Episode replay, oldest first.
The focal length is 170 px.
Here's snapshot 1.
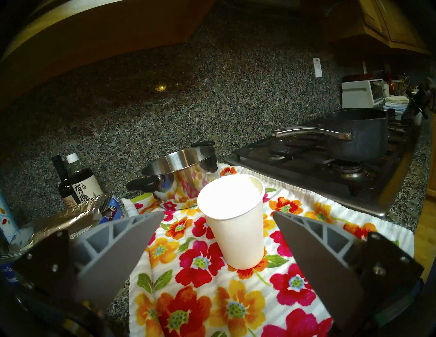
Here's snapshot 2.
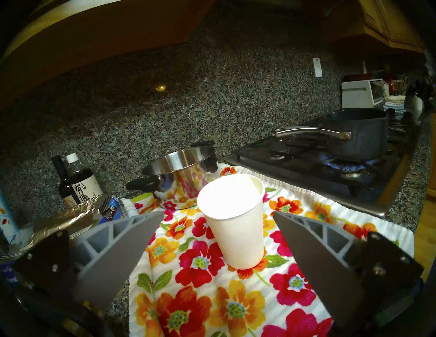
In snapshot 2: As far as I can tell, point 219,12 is 0.554 m from the camera.
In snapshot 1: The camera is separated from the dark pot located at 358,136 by 0.301 m.
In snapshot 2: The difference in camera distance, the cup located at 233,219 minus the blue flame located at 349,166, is -0.172 m.
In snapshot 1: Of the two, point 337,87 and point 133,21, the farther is point 337,87.
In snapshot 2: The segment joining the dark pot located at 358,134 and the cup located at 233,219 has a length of 0.326 m.
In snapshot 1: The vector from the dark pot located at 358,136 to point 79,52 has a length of 0.702 m.
